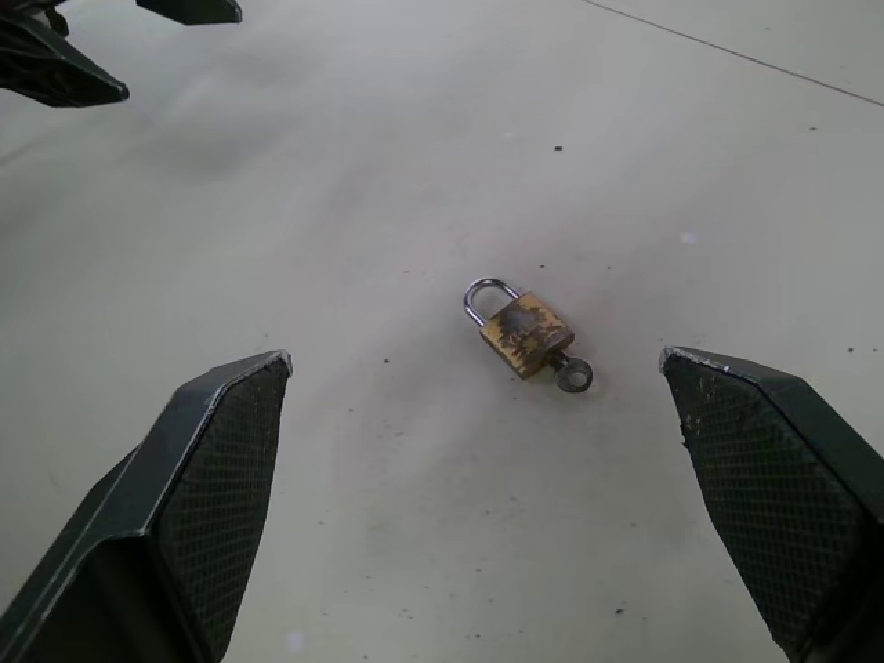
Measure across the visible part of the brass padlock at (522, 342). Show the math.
Real span ≈ 2.4 cm
Opposite edges: (504, 361), (553, 312)
Span in pixels = √((553 - 504)² + (361 - 312)²) = 69 px
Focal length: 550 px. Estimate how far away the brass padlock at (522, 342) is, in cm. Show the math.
Distance from the camera = focal length × real span / span in pixels = 550 × 2.4 / 69 = 19.1 cm
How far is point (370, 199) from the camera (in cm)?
24.4
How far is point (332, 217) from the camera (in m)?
0.243
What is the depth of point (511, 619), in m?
0.136
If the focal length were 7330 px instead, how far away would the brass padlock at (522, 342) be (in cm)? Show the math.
Distance from the camera = focal length × real span / span in pixels = 7330 × 2.4 / 69 = 255.0 cm
